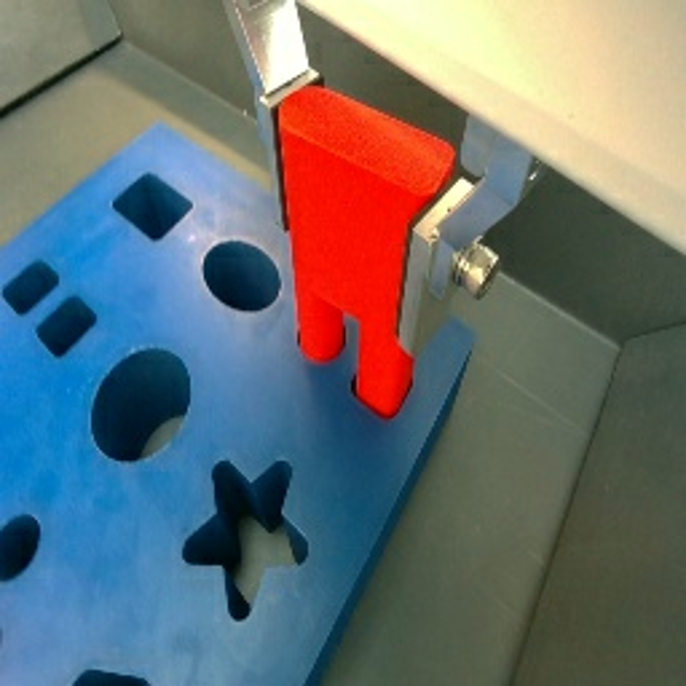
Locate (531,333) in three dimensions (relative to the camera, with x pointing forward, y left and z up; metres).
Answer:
(0.257, -0.121, 0.004)

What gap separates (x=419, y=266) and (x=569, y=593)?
141 millimetres

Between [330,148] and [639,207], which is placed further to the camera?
[330,148]

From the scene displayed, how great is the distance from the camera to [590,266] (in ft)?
0.798

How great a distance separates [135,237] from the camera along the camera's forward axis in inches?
9.04

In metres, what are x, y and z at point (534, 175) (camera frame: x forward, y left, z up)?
(0.088, -0.042, 0.027)

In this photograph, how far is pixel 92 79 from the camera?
0.392 m

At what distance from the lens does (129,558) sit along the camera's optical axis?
0.156m

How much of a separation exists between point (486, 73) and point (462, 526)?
6.87 inches

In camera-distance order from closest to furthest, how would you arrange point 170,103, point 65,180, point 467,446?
point 467,446 < point 65,180 < point 170,103

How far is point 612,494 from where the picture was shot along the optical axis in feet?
0.633

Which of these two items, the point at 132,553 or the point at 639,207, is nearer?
the point at 639,207

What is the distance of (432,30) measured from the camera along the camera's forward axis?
0.076m

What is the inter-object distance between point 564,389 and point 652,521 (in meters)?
0.075

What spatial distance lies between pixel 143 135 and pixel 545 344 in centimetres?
27.3

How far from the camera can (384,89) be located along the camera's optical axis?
27.5cm

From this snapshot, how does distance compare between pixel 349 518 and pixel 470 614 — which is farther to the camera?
pixel 470 614

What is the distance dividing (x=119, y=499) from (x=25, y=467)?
44 mm

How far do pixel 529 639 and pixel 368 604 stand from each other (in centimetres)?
7.0

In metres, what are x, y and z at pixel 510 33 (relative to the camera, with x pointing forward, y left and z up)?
(0.069, -0.029, 0.039)

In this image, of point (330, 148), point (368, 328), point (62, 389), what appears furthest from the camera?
point (62, 389)

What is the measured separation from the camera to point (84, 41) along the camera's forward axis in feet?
1.323

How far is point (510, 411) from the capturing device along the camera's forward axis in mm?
234
